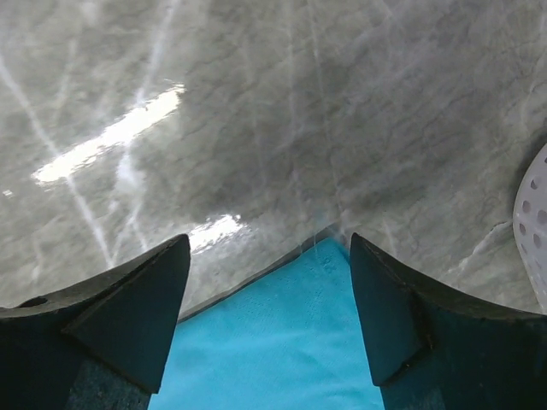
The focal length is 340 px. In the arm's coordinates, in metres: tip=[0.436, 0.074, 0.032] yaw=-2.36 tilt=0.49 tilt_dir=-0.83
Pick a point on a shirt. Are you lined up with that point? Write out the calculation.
Shirt: at (299, 342)
Where the gripper would land: (269, 226)
Offset right in the picture ≈ 0.017 m
Offset up in the picture ≈ -0.076 m
Picture right, in the arm's axes = (cos(yaw), sin(yaw)) = (cos(-2.36), sin(-2.36)) = (-0.710, -0.704)
Picture up, in the arm's axes = (-sin(yaw), cos(yaw)) = (0.704, -0.710)
Move = offset right · picture right + offset up · picture up = 0.017 · (-0.710, -0.704) + (-0.076) · (0.704, -0.710) = (-0.066, 0.042) m
Target = tip + move = (0.436, 0.074) + (-0.066, 0.042) = (0.370, 0.116) m
Distance to move = √((-0.066)² + 0.042²) = 0.078 m
Lined up (within 0.02 m)? 0.078 ≥ 0.02, so no
